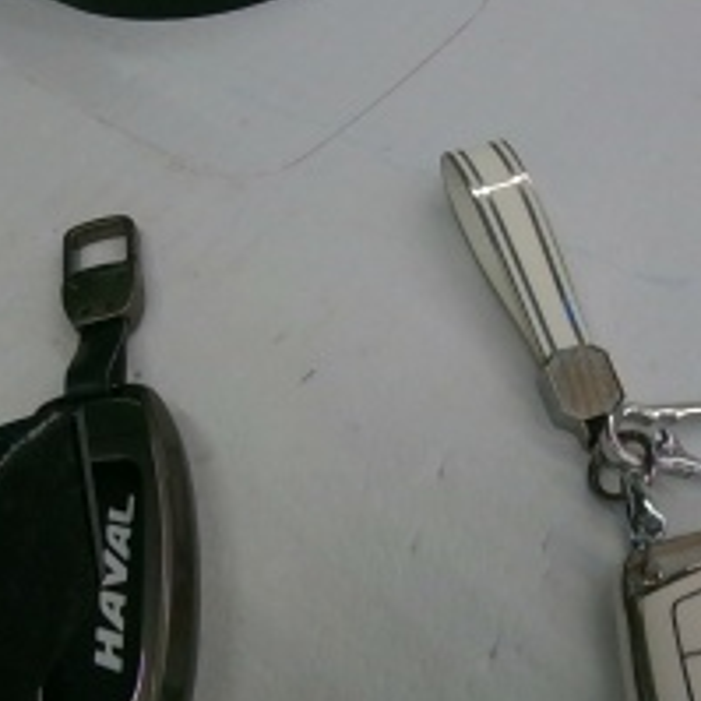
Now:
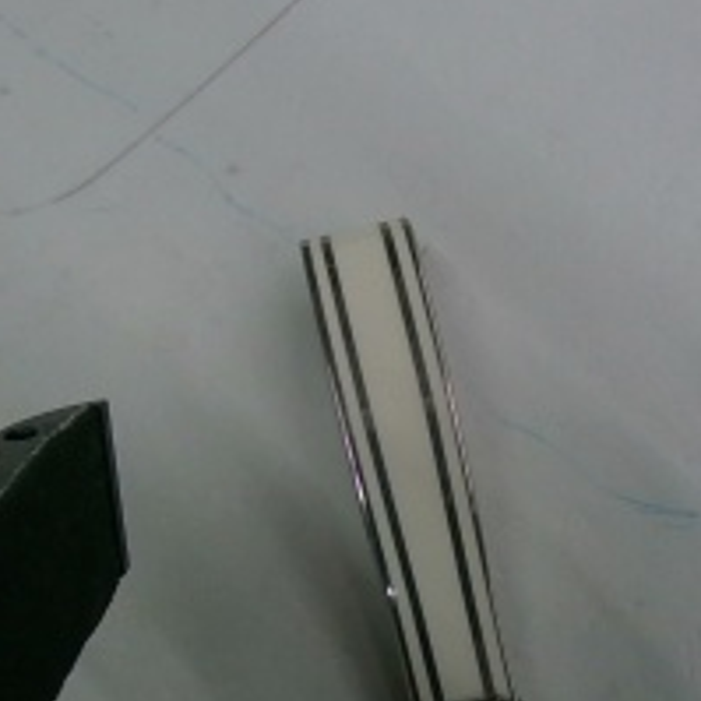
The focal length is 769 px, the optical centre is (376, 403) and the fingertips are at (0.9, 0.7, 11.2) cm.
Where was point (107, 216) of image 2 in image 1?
[315, 174]
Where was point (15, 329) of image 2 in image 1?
[267, 227]
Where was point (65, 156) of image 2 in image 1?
[285, 149]
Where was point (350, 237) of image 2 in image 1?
[474, 149]
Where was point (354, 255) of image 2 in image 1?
[477, 155]
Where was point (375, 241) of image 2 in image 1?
[488, 148]
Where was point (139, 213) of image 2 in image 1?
[334, 171]
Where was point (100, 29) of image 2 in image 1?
[298, 92]
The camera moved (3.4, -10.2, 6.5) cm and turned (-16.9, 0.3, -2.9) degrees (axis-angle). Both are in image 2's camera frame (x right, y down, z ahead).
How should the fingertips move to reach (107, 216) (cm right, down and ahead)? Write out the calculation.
Match in image 1: (315, 174)
Lens distortion: small
With the camera's turn undone = (315, 174) rotated by (16.9, -0.3, 2.9) degrees = (321, -109)
Parallax in y = -109 - 216 = -325 px
Pixels from centre = -109 - 403 = -512 px
Depth = (focal length * move down - pixels from centre * move ahead) / parallax = (769 * (-10.2) - (-512) * 6.5) / (-325) = (-7843.8 - (-3328)) / (-325) = -4515.8 / (-325) = 13.9 cm
Right of the camera = (x - centre x) * depth / focal length = (107 - 376) * 13.9 / 769 = -4.9 cm
Down from the camera = (y - centre y) * depth / focal length = (216 - 403) * 13.9 / 769 = -3.4 cm
From the fingertips = (right, down, depth) - fingertips = (-4.9, -3.4, 13.9) - (0.9, 0.7, 11.2) = (-5.8, -4.1, 2.7) cm
Would closing now pinch that exact spot? no
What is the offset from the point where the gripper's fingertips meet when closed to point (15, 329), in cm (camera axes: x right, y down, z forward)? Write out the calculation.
Match in image 1: (267, 227)
Lens distortion: small
With the camera's turn undone = (267, 227) rotated by (16.9, -0.3, 2.9) degrees = (265, -44)
Parallax in y = -44 - 329 = -373 px
Pixels from centre = -44 - 403 = -447 px
Depth = (focal length * move down - pixels from centre * move ahead) / parallax = (769 * (-10.2) - (-447) * 6.5) / (-373) = (-7843.8 - (-2905.5)) / (-373) = -4938.3 / (-373) = 13.2 cm
Right of the camera = (x - centre x) * depth / focal length = (15 - 376) * 13.2 / 769 = -6.2 cm
Down from the camera = (y - centre y) * depth / focal length = (329 - 403) * 13.2 / 769 = -1.3 cm
From the fingertips = (right, down, depth) - fingertips = (-6.2, -1.3, 13.2) - (0.9, 0.7, 11.2) = (-7.1, -2.0, 2.0) cm
Would closing now pinch that exact spot? no
